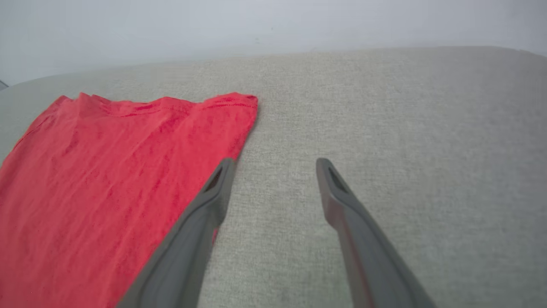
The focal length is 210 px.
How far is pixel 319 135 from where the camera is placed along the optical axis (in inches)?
8.24

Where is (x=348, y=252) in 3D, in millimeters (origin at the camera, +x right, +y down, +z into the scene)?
(26, 34, 70)

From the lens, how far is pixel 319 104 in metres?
0.236

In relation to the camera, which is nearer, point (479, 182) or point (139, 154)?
point (479, 182)

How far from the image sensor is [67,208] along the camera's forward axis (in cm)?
19.4

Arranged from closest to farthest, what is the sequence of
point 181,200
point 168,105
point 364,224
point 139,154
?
point 364,224 → point 181,200 → point 139,154 → point 168,105

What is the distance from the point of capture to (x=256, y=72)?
0.960 ft

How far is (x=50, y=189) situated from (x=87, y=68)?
1.827 feet

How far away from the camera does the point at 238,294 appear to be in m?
0.144

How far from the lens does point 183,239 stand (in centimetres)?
6.4

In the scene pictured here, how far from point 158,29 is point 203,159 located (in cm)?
43.5

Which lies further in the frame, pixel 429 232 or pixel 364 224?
pixel 429 232

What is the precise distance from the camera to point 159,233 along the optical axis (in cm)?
16.8

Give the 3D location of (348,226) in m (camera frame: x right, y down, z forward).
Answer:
(0.027, 0.026, 0.073)

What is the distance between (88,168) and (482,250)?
14.25 inches

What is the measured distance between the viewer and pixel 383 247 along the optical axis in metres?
0.064

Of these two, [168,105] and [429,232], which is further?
[168,105]

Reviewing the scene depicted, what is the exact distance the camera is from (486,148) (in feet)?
0.595

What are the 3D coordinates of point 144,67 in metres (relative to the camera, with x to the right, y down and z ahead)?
(-0.223, -0.146, 0.359)

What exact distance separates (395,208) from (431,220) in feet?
0.087

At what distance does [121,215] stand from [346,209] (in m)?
0.197

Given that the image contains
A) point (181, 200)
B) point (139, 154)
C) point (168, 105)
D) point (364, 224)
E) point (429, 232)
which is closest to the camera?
point (364, 224)

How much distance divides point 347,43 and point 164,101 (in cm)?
38.6
